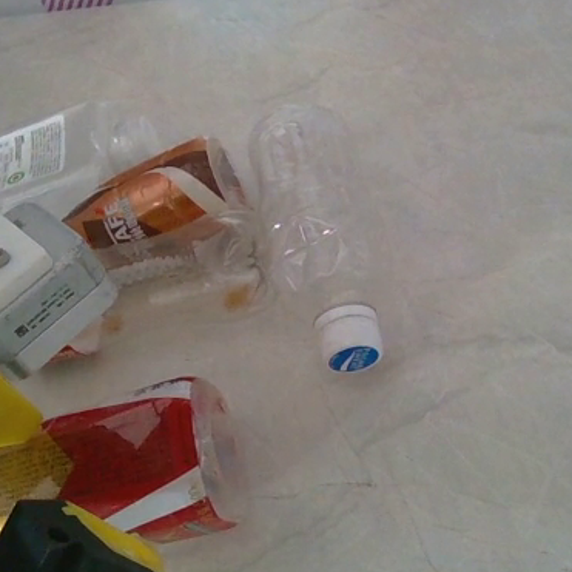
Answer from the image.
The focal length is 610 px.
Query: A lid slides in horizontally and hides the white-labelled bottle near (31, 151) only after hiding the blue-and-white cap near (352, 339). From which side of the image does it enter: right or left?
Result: Right
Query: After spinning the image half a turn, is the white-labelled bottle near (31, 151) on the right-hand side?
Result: Yes
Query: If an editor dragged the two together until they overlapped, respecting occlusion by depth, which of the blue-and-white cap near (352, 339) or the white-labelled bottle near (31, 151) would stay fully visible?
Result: The blue-and-white cap
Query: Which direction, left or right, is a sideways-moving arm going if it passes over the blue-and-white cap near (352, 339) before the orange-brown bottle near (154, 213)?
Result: Left
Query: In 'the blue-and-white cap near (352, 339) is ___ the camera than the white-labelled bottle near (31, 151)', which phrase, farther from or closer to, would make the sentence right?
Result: Closer to
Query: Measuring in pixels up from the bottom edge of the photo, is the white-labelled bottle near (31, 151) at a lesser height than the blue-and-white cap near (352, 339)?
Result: No
